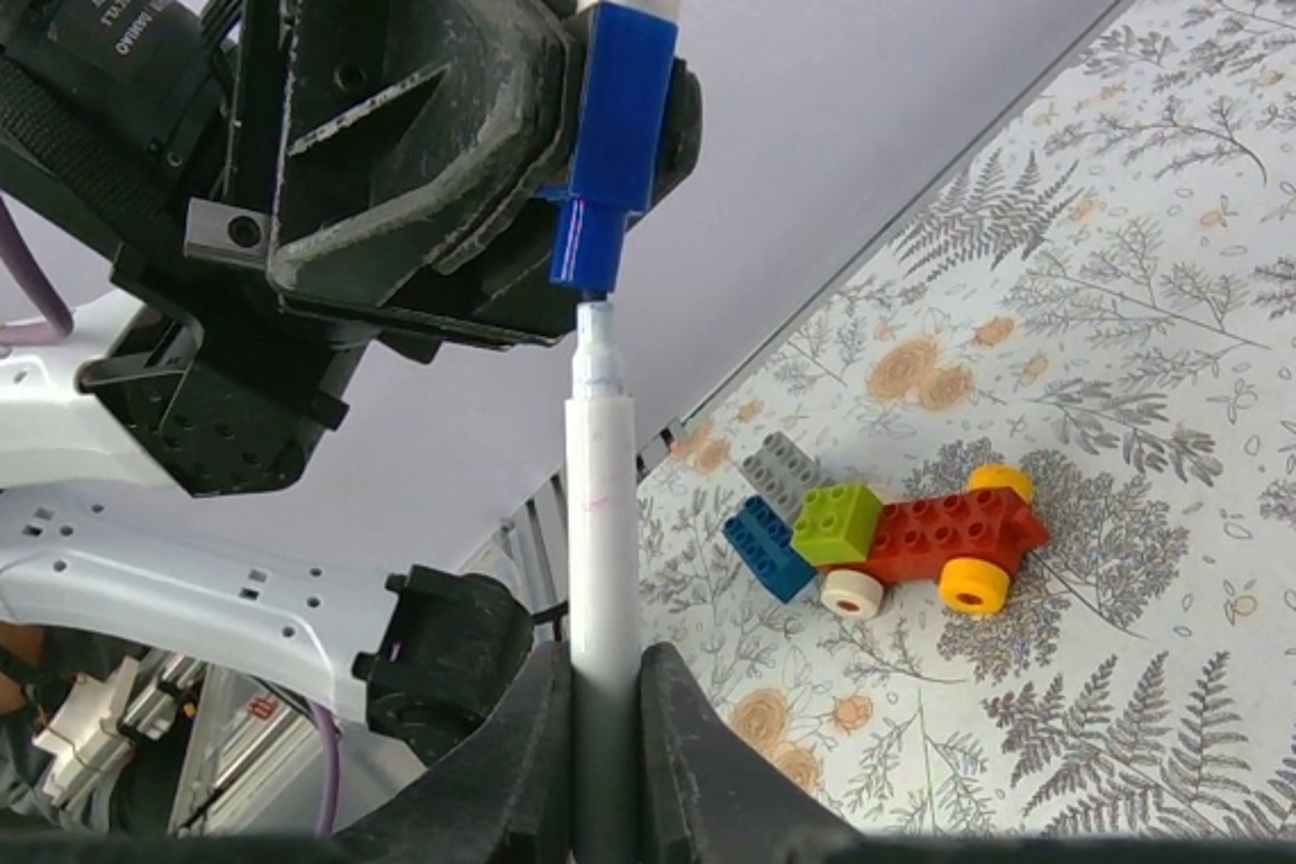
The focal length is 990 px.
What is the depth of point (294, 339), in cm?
29.7
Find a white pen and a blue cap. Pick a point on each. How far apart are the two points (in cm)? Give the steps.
White pen: pixel (603, 576), depth: about 12.8 cm
Blue cap: pixel (621, 112), depth: about 11.8 cm
Difference across the image: about 5.6 cm
Depth difference = 12.8 - 11.8 = 1.0 cm
Total distance = sqrt(difference across the image^2 + depth difference^2) = sqrt(5.6^2 + 1.0^2) = 5.7 cm
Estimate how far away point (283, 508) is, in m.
0.777
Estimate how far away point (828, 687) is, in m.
0.460
